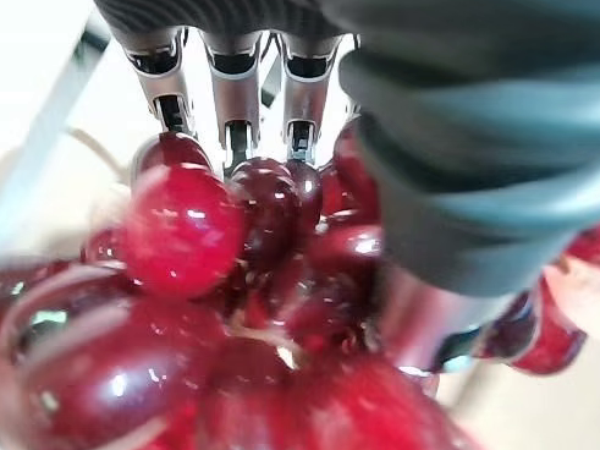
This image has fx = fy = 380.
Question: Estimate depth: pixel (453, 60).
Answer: 5.1 centimetres

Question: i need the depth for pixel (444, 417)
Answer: 6.6 centimetres

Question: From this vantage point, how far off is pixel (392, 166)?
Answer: 6.3 centimetres

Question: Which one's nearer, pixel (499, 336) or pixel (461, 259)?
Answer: pixel (461, 259)

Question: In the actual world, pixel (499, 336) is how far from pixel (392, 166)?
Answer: 6.7 centimetres

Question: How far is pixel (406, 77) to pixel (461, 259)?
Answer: 3.0 centimetres

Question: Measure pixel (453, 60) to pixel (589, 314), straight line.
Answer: 9.5 centimetres

